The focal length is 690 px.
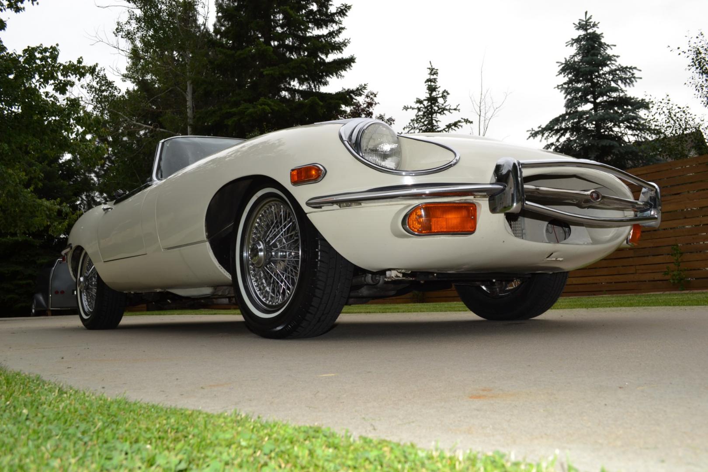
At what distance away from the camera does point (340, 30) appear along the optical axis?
2745cm

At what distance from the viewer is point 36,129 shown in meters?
17.0

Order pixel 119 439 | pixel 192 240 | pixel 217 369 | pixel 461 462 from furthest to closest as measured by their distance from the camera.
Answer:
pixel 192 240 > pixel 217 369 > pixel 119 439 > pixel 461 462

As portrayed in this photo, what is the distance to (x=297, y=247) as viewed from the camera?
4156mm

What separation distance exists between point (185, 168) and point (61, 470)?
389 cm

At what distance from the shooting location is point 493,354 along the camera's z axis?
3348 mm

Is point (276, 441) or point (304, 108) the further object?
point (304, 108)

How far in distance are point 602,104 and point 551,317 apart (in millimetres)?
22613

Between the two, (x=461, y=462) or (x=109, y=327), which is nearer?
(x=461, y=462)

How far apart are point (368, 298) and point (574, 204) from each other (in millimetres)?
1408

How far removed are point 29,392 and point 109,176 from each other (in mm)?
31903

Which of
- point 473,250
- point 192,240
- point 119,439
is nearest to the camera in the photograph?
point 119,439

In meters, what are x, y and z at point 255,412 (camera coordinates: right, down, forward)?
(-0.30, 0.54, 2.13)

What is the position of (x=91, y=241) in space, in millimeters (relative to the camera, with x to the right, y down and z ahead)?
(-2450, 47, 6457)

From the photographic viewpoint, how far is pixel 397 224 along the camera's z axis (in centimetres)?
362

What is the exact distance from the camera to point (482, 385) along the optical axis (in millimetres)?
2465

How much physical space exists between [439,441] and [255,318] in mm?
2855

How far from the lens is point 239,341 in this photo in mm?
4547

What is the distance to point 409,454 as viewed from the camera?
4.87 ft

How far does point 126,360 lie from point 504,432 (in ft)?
8.25

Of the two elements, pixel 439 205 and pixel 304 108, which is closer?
pixel 439 205

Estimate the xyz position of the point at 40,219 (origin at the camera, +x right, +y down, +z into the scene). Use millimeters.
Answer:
(-8447, -454, 18625)

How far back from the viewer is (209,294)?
17.0ft
